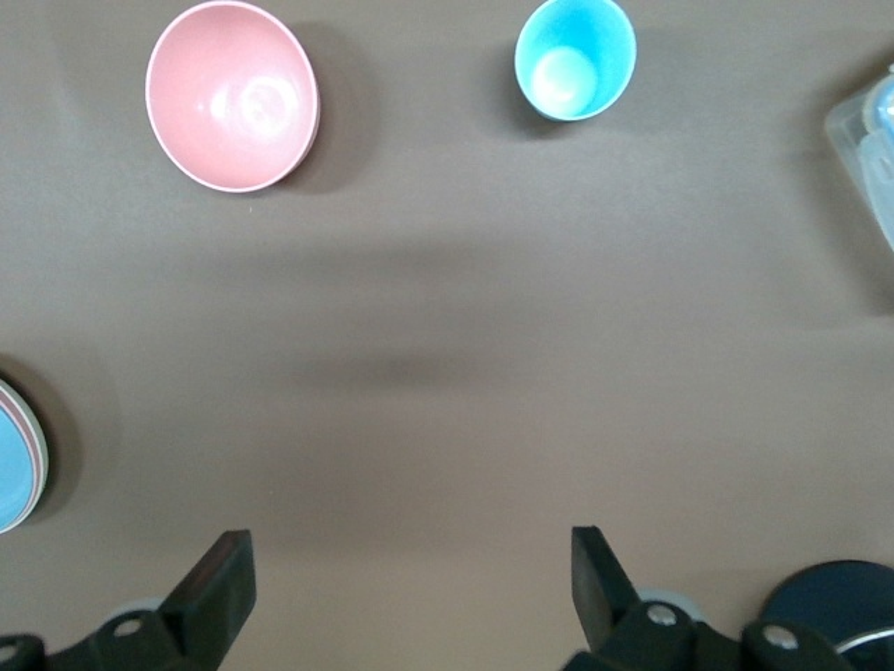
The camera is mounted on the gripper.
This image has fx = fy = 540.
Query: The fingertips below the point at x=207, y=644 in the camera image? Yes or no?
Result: No
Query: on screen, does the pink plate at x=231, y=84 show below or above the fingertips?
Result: Above
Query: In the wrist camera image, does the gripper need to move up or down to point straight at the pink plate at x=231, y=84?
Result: Up
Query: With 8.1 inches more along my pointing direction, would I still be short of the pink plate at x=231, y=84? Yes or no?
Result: Yes
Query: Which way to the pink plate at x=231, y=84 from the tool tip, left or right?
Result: Left
